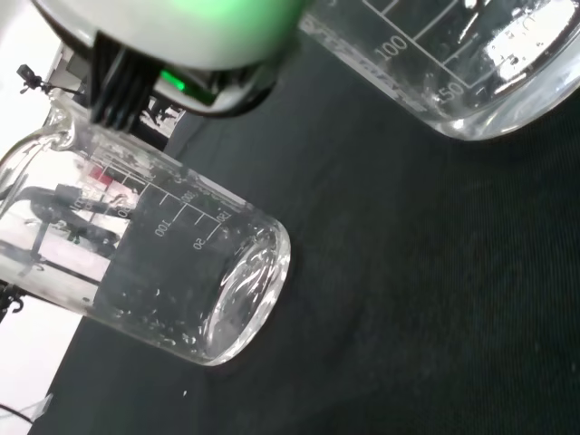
Input: Of pixel (456, 31) and pixel (295, 250), is the latter farther from the camera?
Output: Yep
Input: Is it the case that pixel (418, 102) is closer to the camera than pixel (5, 107)?
Output: Yep
Input: Is pixel (190, 203) nearer to the point the photo was taken from than pixel (406, 165)?
Output: Nope
Input: Camera distance of pixel (449, 63)? Answer in inches. Tell me briefly.
Output: The camera is 4.6 in from pixel (449, 63).
